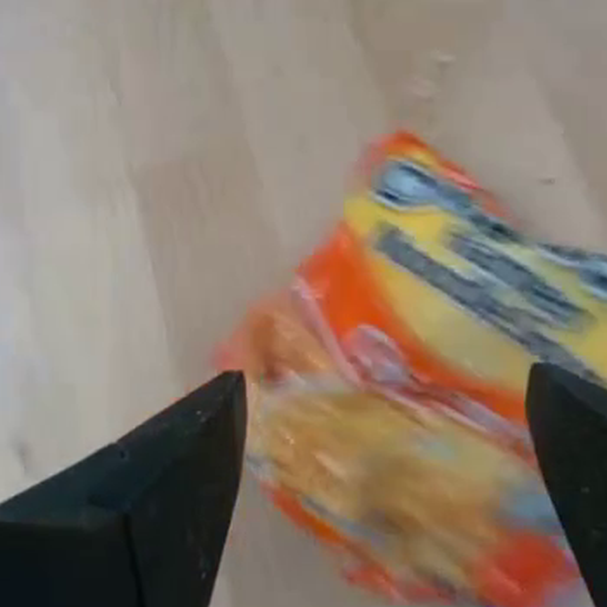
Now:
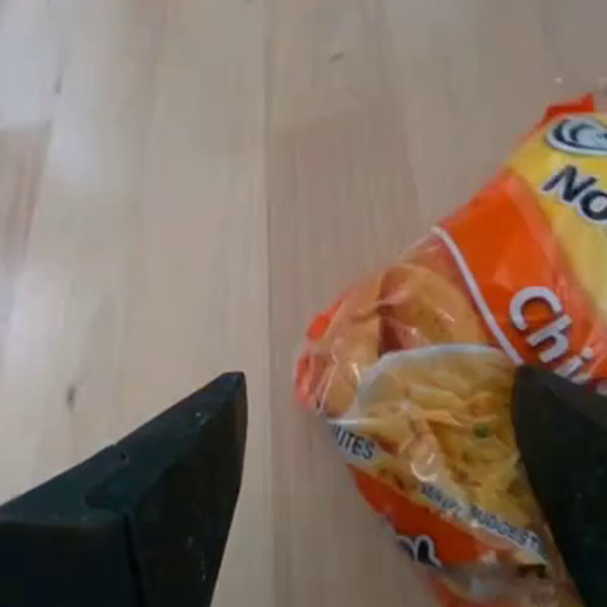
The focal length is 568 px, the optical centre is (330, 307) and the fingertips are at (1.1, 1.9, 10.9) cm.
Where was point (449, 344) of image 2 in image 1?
[319, 382]
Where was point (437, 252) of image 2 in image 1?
[297, 303]
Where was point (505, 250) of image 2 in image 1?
[347, 298]
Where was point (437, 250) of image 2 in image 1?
[297, 301]
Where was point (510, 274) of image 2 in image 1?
[355, 321]
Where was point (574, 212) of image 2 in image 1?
[393, 264]
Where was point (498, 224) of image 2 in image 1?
[339, 275]
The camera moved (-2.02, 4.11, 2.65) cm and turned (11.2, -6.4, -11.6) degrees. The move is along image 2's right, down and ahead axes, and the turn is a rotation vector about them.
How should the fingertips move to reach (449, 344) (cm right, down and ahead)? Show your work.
Same point in image 1: (319, 382)
Lens distortion: small
Without the rotation = (319, 382) rotated by (-11.2, 6.4, 11.6) degrees = (356, 502)
Shift in y = 502 - 344 = 158 px
Pixels from centre = 502 - 307 = 195 px
Depth = (focal length × move down - pixels from centre × move ahead) / shift = (568 × 4.11 - 195 × 2.65) / 158 = (2334.48 - 516.75) / 158 = 1817.73 / 158 = 11.5 cm
Right of the camera = (x - centre x) × depth / focal length = (449 - 330) × 11.5 / 568 = 2.4 cm
Down from the camera = (y - centre y) × depth / focal length = (344 - 307) × 11.5 / 568 = 0.7 cm
Offset = (right, down, depth) - fingertips = (2.4, 0.7, 11.5) - (1.1, 1.9, 10.9) = (1.3, -1.2, 0.6) cm
Between the fingers? maybe
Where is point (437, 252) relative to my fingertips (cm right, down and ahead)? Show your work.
Same point in image 1: (297, 303)
Lens distortion: small
Without the rotation = (297, 303) rotated by (-11.2, 6.4, 11.6) degrees = (350, 414)
Shift in y = 414 - 252 = 162 px
Pixels from centre = 414 - 307 = 107 px
Depth = (focal length × move down - pixels from centre × move ahead) / shift = (568 × 4.11 - 107 × 2.65) / 162 = (2334.48 - 283.55) / 162 = 2050.93 / 162 = 12.7 cm
Right of the camera = (x - centre x) × depth / focal length = (437 - 330) × 12.7 / 568 = 2.4 cm
Down from the camera = (y - centre y) × depth / focal length = (252 - 307) × 12.7 / 568 = -1.2 cm
Offset = (right, down, depth) - fingertips = (2.4, -1.2, 12.7) - (1.1, 1.9, 10.9) = (1.3, -3.1, 1.8) cm
Between the fingers? no
